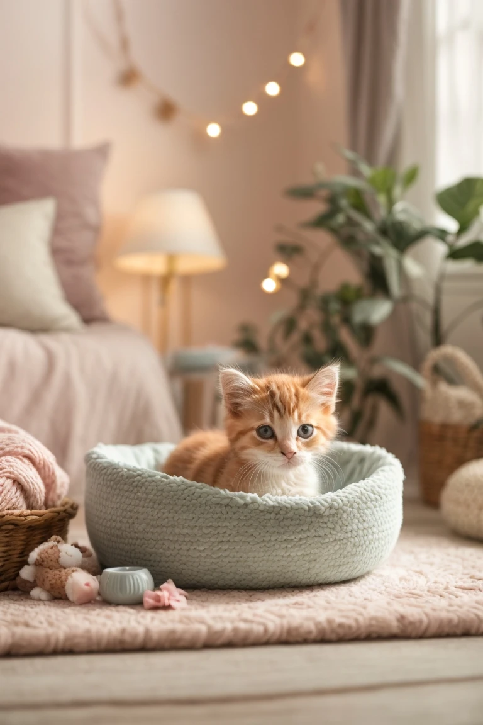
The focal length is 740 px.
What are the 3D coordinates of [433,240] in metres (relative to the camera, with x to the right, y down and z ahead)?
(0.66, -0.42, 2.57)

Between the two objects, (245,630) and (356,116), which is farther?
(356,116)

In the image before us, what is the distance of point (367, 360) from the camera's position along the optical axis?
8.48 ft

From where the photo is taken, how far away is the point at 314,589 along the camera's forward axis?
4.27ft

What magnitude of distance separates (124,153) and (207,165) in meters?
0.37

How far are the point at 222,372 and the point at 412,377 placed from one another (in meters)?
0.96

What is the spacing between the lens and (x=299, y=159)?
341 centimetres

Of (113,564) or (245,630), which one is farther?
(113,564)

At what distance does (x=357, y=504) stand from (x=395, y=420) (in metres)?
1.55

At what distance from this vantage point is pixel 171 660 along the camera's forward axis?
3.38 ft

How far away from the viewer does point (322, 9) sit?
318 centimetres

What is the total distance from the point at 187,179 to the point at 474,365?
1.75m

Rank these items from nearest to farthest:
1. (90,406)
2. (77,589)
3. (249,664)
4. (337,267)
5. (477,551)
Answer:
1. (249,664)
2. (77,589)
3. (477,551)
4. (90,406)
5. (337,267)

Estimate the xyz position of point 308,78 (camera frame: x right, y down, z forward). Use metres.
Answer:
(0.30, -1.26, 3.30)

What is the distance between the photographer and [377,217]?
259 centimetres

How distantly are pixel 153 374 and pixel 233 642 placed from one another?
120cm

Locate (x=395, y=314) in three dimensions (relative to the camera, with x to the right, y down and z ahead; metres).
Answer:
(0.55, -0.17, 2.64)

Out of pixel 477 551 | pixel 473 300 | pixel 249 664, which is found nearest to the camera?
pixel 249 664

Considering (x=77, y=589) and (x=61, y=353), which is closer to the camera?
(x=77, y=589)

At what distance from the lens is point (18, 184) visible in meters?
2.55

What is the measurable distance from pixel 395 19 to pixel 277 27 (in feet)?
2.93

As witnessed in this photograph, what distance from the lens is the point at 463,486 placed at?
1.78 meters

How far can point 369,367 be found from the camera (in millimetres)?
2611
